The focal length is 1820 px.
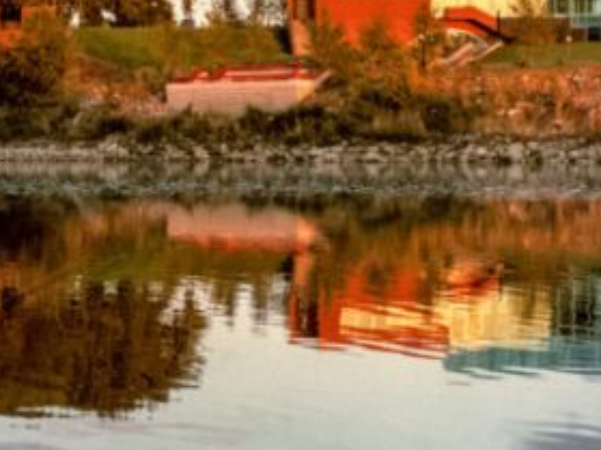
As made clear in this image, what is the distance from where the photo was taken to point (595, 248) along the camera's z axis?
140 ft

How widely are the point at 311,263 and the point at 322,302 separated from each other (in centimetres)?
732

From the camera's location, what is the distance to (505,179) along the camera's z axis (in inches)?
3014

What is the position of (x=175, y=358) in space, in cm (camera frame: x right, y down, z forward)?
(-170, 182, 2494)

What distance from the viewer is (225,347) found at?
1031 inches

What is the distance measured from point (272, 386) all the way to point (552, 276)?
14.5 m

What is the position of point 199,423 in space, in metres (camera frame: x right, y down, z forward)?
(-1.11, 2.17, 20.13)

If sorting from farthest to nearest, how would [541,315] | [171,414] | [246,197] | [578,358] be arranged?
[246,197] → [541,315] → [578,358] → [171,414]

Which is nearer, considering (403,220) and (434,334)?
(434,334)

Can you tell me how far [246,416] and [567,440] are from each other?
3753mm

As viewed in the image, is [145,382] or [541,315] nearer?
[145,382]

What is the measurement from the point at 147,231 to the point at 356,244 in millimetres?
6838

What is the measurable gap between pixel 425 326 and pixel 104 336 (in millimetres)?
5257

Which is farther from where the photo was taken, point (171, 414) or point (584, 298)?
point (584, 298)

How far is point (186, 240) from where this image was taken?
151 ft

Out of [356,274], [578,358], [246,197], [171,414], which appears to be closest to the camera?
[171,414]

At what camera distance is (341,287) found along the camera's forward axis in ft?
114

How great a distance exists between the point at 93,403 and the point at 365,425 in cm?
318

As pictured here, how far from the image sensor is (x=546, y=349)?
84.6 feet

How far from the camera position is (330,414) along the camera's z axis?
2100 cm

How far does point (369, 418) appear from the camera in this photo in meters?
20.7

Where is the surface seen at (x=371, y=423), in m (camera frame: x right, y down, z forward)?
(0.79, 2.20, 20.40)

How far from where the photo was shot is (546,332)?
27.8 meters
